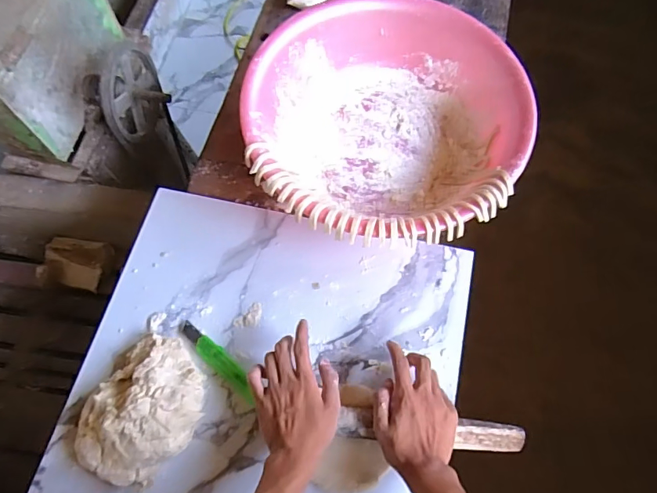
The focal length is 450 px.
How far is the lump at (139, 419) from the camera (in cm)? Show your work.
Edge pixels: (184, 342), (81, 466)
Actual size ≈ 19.9 cm
Size in pixels = √((184 - 81)² + (466 - 342)²) = 161 px
Distance from the camera = focal length × actual size / size in pixels = 450 × 19.9 / 161 = 55.6 cm
